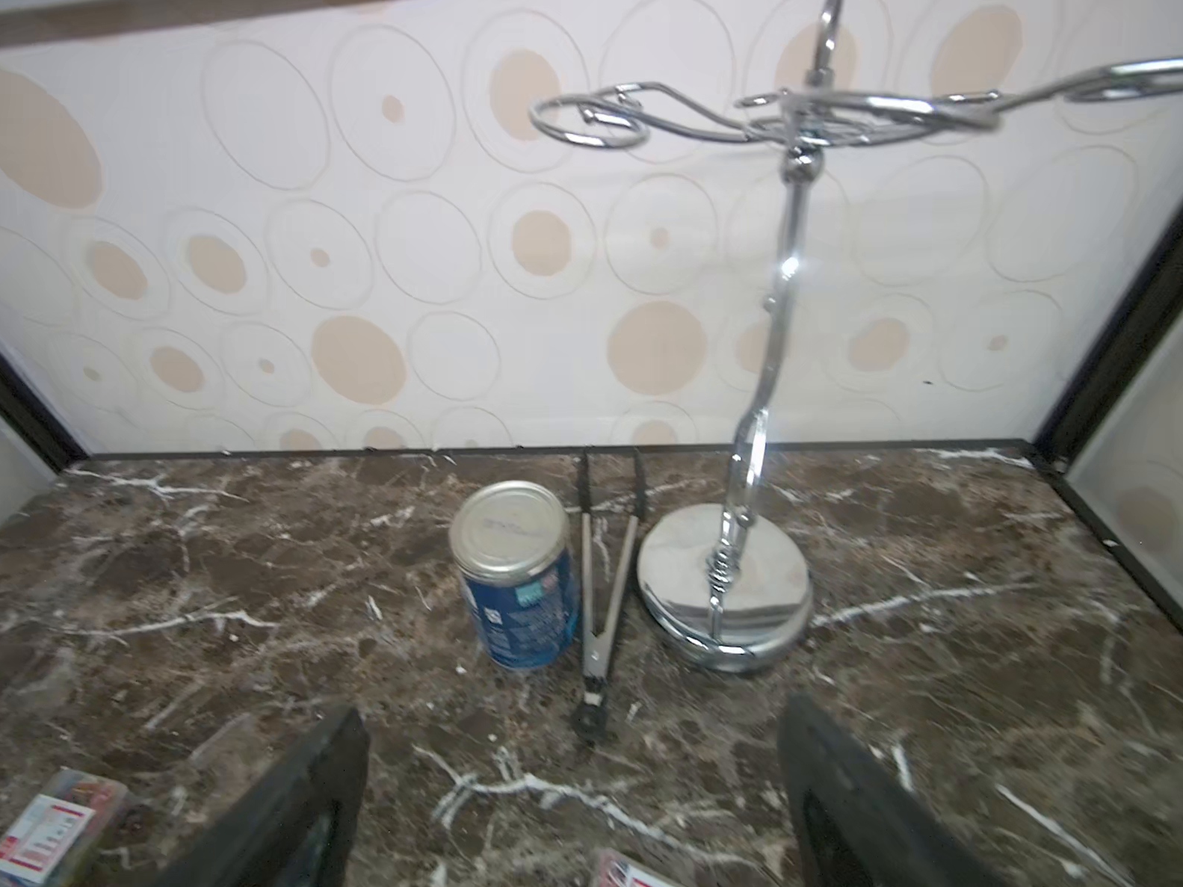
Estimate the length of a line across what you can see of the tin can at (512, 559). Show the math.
Physical size ≈ 13.5 cm
Opposite edges: (500, 482), (531, 668)
Size in pixels = √((531 - 500)² + (668 - 482)²) = 189 px
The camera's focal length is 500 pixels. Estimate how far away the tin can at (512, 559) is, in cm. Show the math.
Distance = focal length × physical size / size in pixels = 500 × 13.5 / 189 = 35.7 cm
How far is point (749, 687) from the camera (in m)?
0.368
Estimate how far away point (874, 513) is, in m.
0.477
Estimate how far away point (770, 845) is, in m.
0.300
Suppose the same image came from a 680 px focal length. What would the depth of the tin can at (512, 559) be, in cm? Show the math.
Distance = focal length × physical size / size in pixels = 680 × 13.5 / 189 = 48.6 cm
